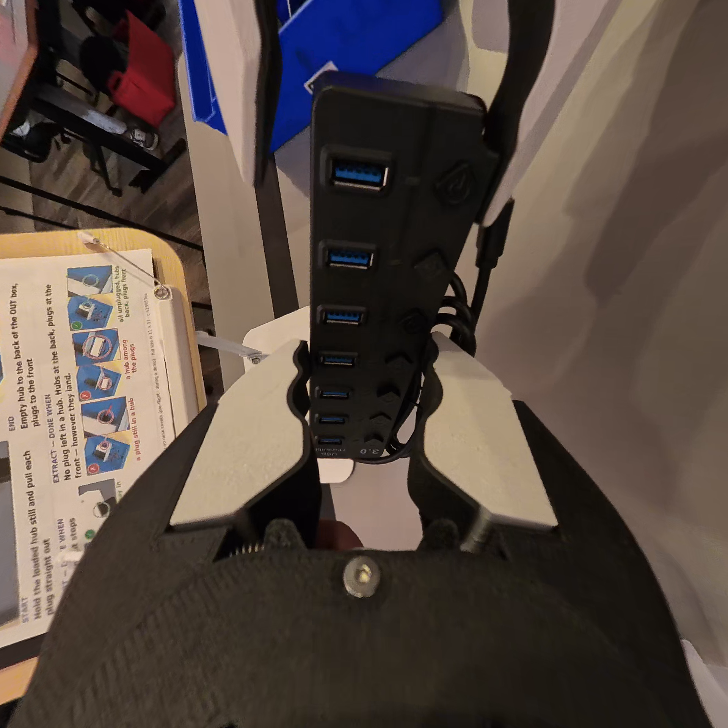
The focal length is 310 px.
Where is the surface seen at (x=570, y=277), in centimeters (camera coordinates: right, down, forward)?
(17.3, -7.3, 25.7)

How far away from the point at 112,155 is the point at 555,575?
12.120ft

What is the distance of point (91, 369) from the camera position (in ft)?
0.799

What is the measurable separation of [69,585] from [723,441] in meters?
0.340

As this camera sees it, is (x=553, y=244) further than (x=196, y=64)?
No

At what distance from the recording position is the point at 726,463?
21.1 centimetres

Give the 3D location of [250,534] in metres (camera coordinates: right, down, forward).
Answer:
(-0.024, 0.036, 0.064)

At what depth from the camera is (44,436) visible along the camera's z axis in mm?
229

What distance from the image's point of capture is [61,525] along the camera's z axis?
22.3 centimetres

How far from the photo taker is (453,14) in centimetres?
30.5

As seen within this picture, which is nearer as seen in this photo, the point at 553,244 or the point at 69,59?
the point at 553,244

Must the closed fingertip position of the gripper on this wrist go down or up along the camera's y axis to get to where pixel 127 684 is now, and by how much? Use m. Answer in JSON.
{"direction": "down", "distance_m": 0.051}

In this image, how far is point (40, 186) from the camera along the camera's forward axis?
136.23 inches

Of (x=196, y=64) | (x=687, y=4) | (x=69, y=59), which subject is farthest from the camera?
(x=69, y=59)

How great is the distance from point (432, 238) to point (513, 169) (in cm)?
2.5

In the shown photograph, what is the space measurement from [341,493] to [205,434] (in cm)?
33.1

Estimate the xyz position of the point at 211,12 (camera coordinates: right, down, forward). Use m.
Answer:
(-0.030, -0.069, 0.060)

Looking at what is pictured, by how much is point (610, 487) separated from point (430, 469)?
0.262 meters

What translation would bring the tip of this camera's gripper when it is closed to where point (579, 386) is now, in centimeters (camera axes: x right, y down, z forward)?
(17.8, 3.0, 11.1)

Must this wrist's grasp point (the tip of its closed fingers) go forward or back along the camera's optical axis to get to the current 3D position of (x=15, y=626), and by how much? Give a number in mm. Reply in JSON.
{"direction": "forward", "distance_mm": 66}

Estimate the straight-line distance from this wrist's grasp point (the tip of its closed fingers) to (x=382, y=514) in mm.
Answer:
276

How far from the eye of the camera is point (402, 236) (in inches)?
3.35

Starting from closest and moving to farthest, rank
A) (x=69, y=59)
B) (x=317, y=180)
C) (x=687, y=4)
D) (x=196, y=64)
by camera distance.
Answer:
1. (x=317, y=180)
2. (x=687, y=4)
3. (x=196, y=64)
4. (x=69, y=59)

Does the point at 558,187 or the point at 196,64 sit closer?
the point at 558,187

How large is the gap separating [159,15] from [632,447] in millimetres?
3514

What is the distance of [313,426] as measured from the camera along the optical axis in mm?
155

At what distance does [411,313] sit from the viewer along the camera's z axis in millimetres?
105
